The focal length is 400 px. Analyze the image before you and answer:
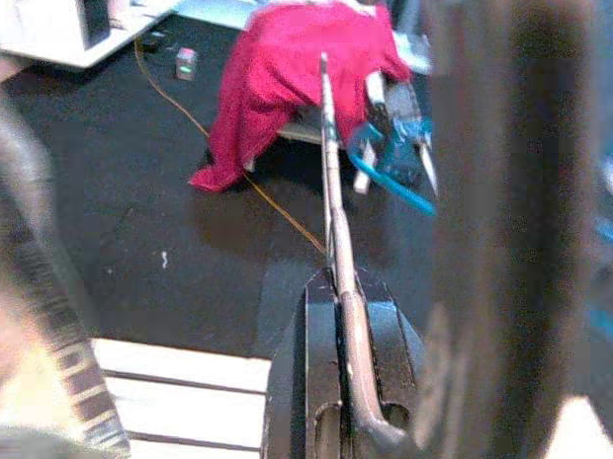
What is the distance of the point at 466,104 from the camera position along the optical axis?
0.202 ft

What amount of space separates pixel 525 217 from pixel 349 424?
0.137 feet

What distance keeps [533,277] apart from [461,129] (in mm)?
25

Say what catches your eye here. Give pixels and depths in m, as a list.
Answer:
- red cloth (286, 74): 1.170 m

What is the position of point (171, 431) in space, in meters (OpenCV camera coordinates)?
(-0.279, 0.419, 0.826)

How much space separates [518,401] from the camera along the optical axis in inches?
2.43

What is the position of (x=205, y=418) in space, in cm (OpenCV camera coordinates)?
(-21.7, 40.3, 85.5)

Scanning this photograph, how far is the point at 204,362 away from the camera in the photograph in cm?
93.5

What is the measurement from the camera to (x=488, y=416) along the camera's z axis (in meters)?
0.063

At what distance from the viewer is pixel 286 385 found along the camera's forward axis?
0.224ft

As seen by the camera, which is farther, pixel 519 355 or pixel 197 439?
pixel 197 439

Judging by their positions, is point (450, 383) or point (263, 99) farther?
point (263, 99)

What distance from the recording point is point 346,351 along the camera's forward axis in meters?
0.070

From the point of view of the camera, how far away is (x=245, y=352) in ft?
3.174

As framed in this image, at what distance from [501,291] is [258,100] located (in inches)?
46.19

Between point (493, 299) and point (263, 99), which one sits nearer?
point (493, 299)

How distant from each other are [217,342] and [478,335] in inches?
38.41

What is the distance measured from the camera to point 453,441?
2.56 inches
